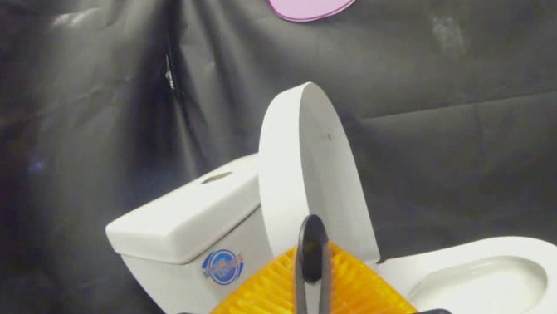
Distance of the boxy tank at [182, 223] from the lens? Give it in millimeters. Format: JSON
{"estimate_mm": 203}
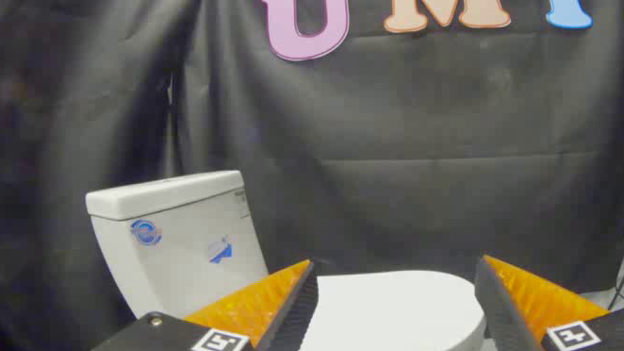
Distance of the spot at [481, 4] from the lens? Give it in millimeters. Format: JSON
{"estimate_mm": 624}
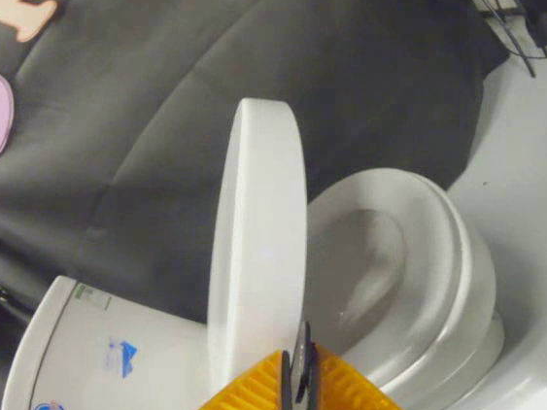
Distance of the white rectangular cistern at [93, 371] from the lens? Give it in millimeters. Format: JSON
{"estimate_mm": 340}
